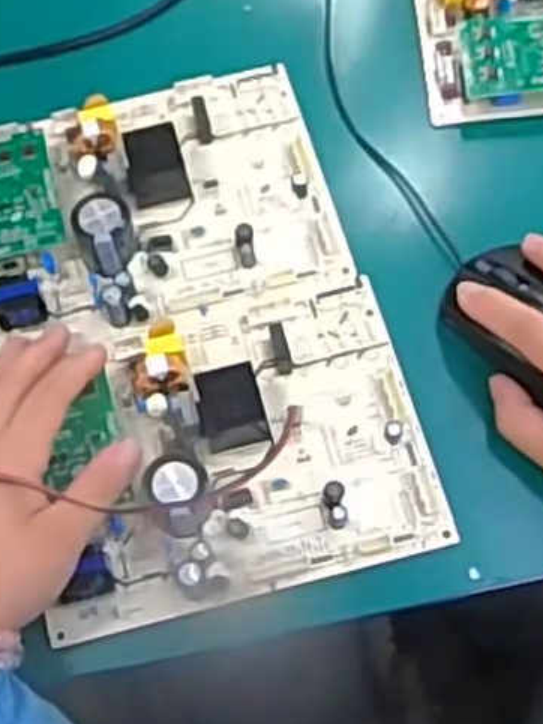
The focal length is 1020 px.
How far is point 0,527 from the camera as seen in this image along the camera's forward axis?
0.42m

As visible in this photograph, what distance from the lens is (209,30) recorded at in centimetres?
61.3

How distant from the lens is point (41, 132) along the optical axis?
555 millimetres

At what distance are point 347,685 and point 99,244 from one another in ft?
2.59

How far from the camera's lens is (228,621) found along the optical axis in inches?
17.98

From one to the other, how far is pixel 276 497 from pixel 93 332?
12.7 cm

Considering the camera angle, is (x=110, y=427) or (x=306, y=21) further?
(x=306, y=21)

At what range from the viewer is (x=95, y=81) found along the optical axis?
0.61 m

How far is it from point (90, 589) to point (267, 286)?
176 mm

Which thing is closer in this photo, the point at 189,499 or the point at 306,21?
the point at 189,499

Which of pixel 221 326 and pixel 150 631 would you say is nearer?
pixel 150 631

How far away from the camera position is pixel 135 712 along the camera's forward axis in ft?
3.67

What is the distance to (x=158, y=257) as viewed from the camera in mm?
521

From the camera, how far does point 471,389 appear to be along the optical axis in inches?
19.38

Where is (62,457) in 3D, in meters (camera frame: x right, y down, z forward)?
(-0.097, 0.044, 0.464)

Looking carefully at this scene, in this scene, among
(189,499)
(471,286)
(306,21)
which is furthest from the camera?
(306,21)

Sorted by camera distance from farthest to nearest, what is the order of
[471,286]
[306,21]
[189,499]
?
[306,21]
[471,286]
[189,499]

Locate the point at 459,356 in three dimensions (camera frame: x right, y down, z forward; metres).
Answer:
(0.091, -0.002, 0.500)

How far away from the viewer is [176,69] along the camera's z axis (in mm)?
610

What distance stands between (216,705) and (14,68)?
770mm

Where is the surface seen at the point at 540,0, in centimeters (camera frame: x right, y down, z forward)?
(14.6, -19.4, 58.7)

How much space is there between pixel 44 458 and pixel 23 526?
0.03m

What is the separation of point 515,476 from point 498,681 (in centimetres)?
63.0
